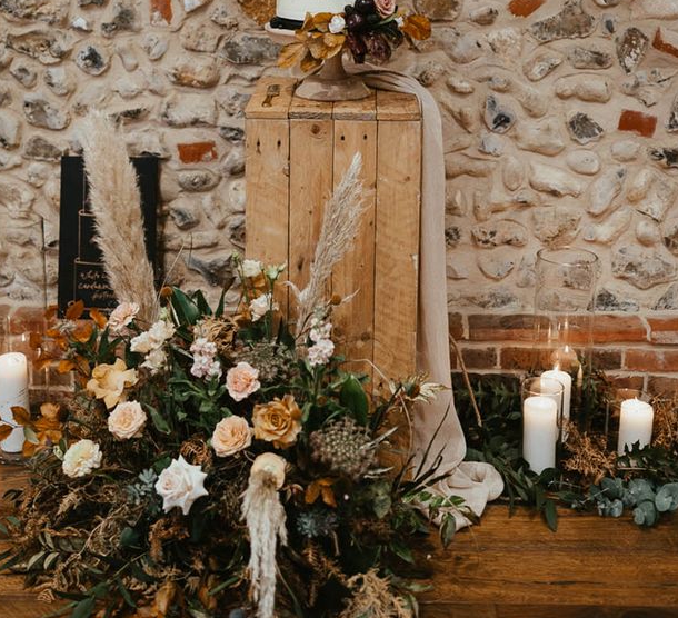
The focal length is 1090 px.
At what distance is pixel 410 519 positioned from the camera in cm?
261

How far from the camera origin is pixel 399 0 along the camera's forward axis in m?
3.11

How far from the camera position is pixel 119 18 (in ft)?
10.3

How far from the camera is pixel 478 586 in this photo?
2.54 metres

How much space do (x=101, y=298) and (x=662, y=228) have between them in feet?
5.61

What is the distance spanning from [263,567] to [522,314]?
161cm

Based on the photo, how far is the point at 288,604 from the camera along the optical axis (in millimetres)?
2313

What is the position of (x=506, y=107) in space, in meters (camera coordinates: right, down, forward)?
(0.49, -0.59, 3.19)

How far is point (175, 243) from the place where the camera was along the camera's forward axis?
10.9 ft

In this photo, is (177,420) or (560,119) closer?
(177,420)

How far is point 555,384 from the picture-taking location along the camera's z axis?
293 centimetres

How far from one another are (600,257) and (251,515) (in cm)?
168

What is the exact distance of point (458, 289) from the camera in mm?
3344

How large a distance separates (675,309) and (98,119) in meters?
1.84

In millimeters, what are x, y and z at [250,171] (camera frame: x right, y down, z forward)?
(-215, -334, 2642)

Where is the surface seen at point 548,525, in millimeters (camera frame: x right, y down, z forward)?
(534, 551, 2791)

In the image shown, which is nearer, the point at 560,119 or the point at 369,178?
the point at 369,178

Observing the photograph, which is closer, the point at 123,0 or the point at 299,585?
the point at 299,585

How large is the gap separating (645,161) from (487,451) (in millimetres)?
990

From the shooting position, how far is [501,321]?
334 centimetres

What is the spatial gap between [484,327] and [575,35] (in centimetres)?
91
